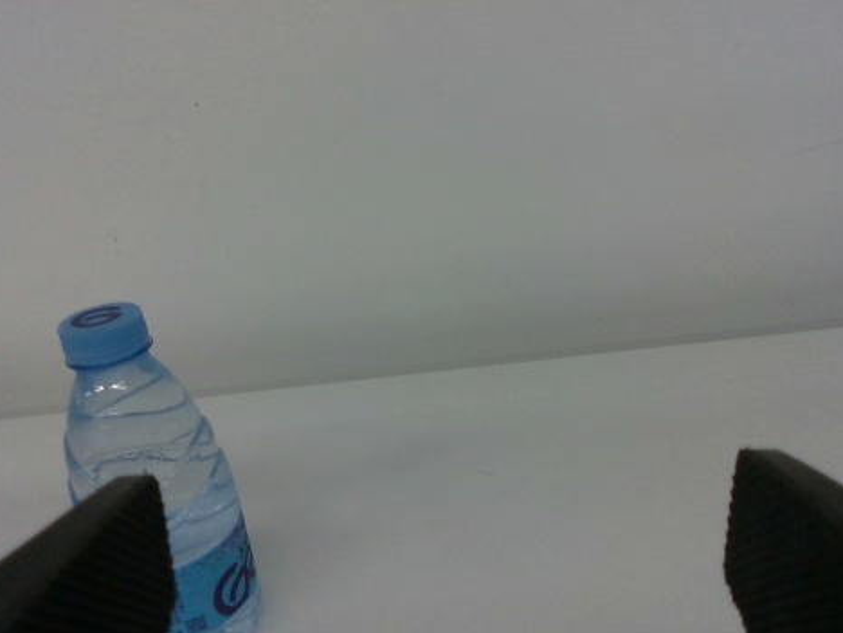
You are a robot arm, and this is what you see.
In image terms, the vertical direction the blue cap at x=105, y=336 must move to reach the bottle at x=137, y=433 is down.
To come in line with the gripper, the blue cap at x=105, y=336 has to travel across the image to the right.
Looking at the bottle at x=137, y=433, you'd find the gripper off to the right in this shot.
